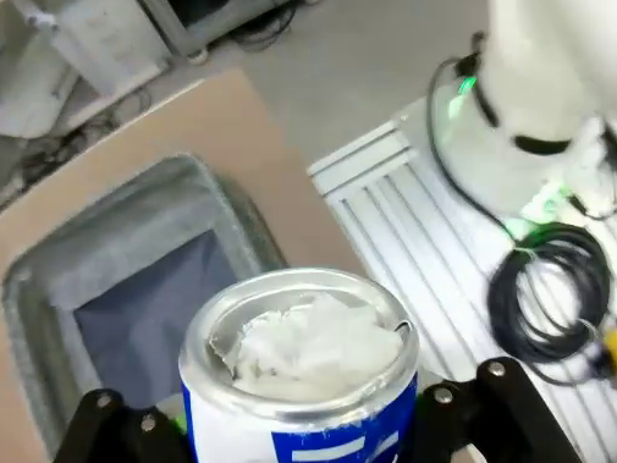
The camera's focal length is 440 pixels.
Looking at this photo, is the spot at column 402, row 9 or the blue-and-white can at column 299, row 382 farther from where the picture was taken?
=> the spot at column 402, row 9
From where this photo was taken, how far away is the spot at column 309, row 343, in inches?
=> around 4.0 in
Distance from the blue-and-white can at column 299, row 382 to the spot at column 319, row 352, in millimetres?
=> around 10 mm
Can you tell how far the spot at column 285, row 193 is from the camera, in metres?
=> around 0.391 m
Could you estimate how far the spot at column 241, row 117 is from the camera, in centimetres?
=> around 42.0 cm
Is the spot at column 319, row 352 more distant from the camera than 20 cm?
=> no
